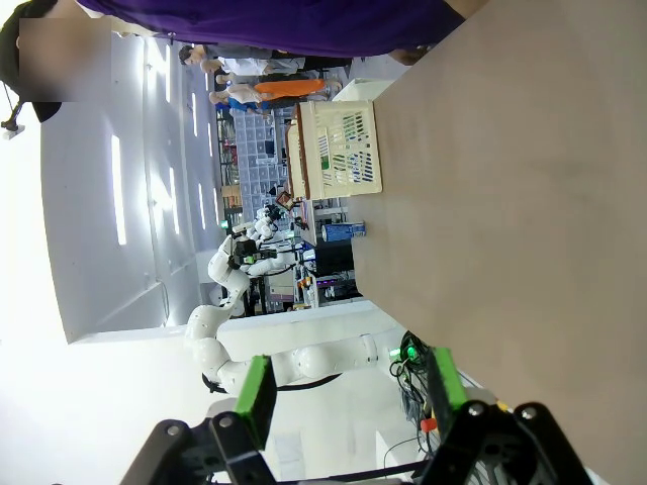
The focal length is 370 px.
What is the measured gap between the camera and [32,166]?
157.9cm

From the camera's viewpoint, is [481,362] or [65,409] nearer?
[481,362]

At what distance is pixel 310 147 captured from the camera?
0.845m

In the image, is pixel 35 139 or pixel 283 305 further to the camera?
pixel 283 305

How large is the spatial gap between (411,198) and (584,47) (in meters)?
0.496

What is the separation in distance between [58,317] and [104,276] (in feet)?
2.276

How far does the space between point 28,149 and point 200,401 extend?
1.748 m

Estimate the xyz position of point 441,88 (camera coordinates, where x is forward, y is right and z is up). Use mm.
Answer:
(539, 203, 271)

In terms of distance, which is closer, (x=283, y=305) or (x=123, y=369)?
(x=123, y=369)

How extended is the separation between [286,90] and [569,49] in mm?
3492

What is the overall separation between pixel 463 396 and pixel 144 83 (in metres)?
4.155

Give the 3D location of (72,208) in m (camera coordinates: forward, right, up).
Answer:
(1.968, -1.549, 0.287)

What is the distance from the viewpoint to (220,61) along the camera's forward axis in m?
2.976

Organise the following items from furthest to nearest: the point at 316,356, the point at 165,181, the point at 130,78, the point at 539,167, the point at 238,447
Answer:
the point at 165,181
the point at 130,78
the point at 316,356
the point at 539,167
the point at 238,447

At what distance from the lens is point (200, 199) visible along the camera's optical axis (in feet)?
17.692

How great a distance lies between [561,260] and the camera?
1.139ft

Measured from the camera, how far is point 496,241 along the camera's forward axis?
0.470m

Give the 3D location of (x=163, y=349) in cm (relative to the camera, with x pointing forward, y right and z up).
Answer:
(181.9, -82.6, -51.1)

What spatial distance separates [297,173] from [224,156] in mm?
5224

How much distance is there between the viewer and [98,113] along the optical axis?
2.318 m

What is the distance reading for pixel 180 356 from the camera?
1837 mm

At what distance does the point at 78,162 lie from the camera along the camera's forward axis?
2045mm

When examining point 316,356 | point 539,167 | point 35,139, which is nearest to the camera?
point 539,167
